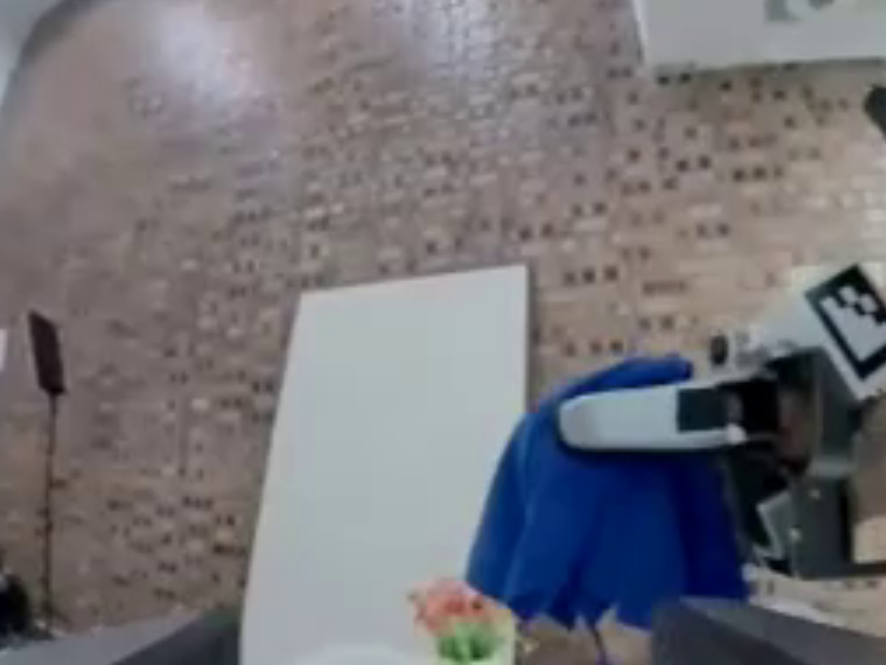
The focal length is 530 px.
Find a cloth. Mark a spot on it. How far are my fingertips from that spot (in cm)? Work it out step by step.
Where the fingertips would meet: pixel (477, 597), depth ≈ 11.0 cm
Cloth: pixel (586, 533), depth ≈ 25.4 cm
Ahead = object depth − fingertip depth = 25.4 − 11.0 = 14.4 cm
Right of the fingertips ≈ 6.5 cm
Down from the fingertips ≈ 3.7 cm
Distance = √(ahead² + right² + down²) = √(14.4² + 6.5² + 3.7²) = 16.2 cm
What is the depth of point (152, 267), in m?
2.519
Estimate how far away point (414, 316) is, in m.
1.844
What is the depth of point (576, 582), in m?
0.252
